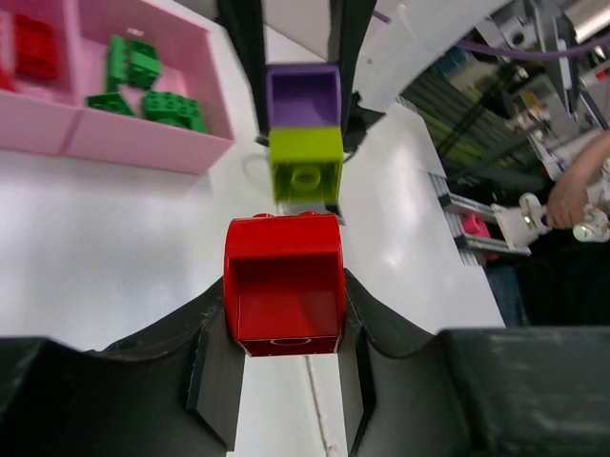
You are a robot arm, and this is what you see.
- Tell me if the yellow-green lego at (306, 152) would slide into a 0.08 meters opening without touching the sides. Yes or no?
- yes
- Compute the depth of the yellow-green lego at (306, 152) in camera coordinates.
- ~0.161 meters
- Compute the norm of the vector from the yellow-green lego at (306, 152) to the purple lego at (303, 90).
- ~0.035 meters
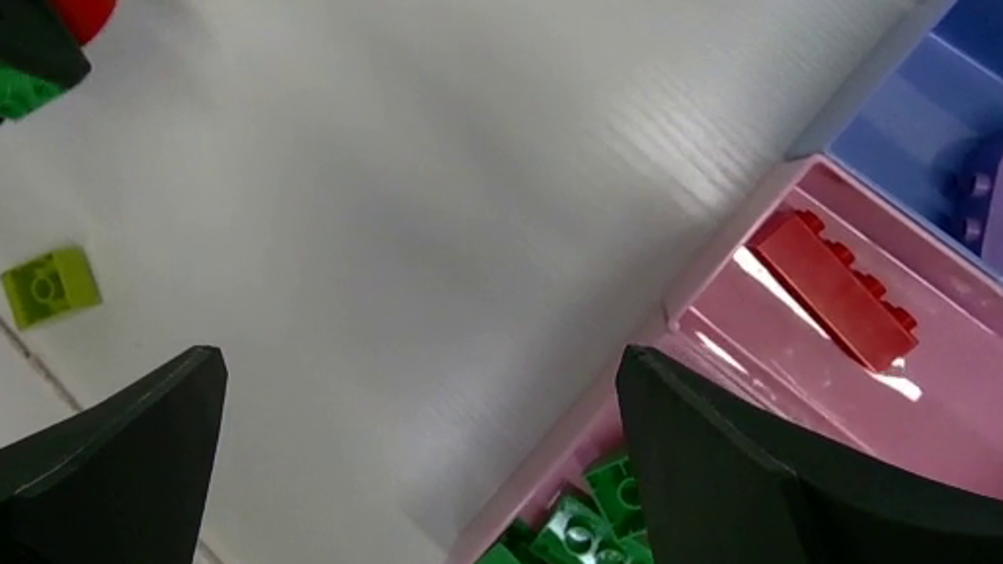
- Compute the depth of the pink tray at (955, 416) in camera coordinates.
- ~0.300 meters
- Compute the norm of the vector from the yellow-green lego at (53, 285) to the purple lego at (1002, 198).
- ~0.408 meters
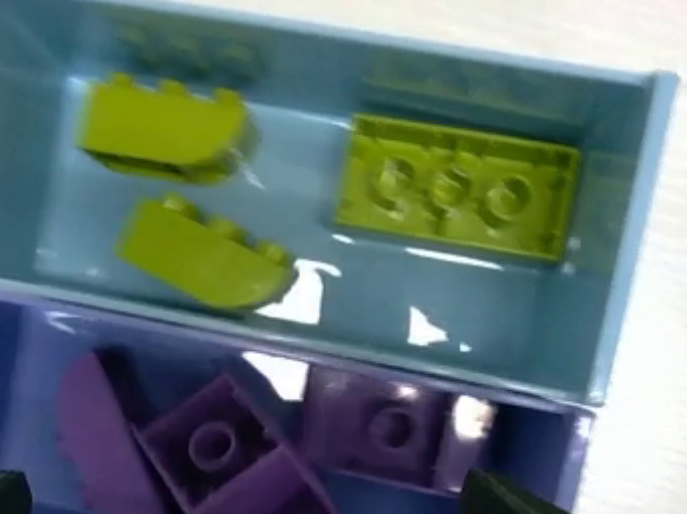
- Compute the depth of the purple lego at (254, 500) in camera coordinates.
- ~0.220 meters
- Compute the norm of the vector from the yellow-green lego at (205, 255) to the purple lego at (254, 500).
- ~0.070 meters
